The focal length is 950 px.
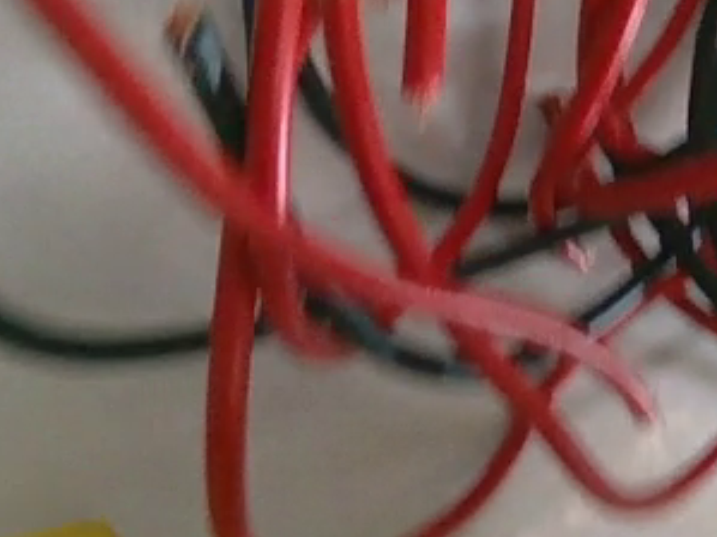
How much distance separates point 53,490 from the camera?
112mm

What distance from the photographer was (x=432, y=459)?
12.6cm

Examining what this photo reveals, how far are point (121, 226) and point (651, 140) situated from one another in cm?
7.7

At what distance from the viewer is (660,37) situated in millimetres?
137

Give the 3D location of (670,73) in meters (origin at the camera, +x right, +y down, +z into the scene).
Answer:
(0.048, -0.030, 0.140)

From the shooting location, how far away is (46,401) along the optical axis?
0.11 m

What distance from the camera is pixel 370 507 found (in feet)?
0.40

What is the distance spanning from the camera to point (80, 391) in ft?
0.37

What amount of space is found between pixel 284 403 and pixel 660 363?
5.7cm

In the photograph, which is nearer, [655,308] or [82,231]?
[82,231]

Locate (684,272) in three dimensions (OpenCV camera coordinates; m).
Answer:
(0.046, 0.001, 0.128)

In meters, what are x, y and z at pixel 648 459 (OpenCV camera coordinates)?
(0.043, 0.028, 0.136)

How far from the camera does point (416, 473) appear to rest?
0.12 meters

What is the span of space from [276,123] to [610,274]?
7.7 cm

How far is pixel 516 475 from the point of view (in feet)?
0.42

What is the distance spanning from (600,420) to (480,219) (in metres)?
0.04

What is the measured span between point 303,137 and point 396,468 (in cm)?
4.4

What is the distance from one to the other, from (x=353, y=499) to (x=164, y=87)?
56mm

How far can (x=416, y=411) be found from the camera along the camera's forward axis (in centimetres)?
12.5
